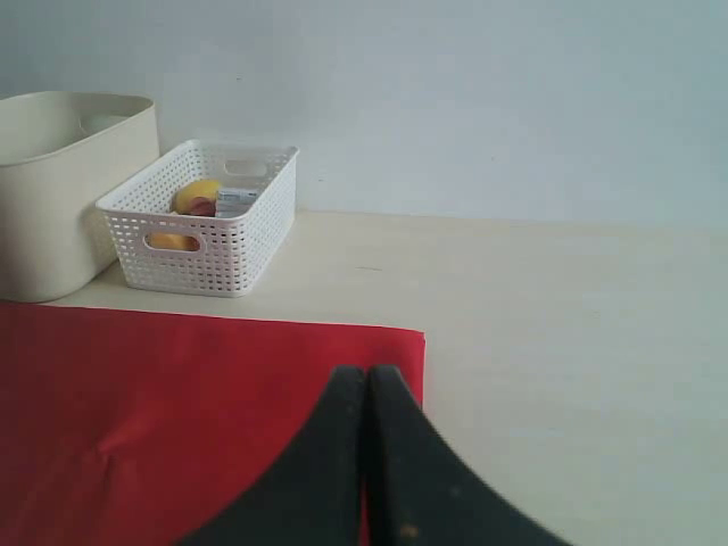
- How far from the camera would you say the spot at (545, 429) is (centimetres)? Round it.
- ~40 cm
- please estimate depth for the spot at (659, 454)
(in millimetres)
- ~385 mm
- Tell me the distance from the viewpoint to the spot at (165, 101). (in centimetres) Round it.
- ~68 cm
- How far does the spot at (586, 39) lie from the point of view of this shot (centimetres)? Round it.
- ~58 cm
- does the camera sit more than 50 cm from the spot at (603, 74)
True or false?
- True
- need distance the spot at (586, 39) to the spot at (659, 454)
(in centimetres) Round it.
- ~41 cm
